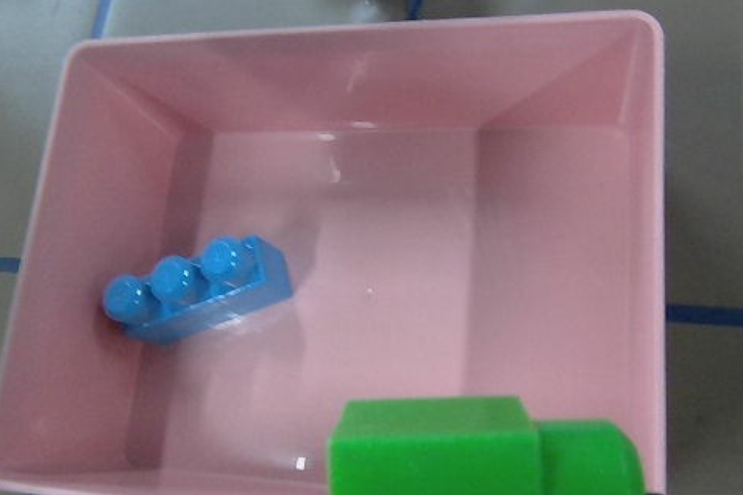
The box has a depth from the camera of 44.7 centimeters.
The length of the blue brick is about 10.2 centimeters.
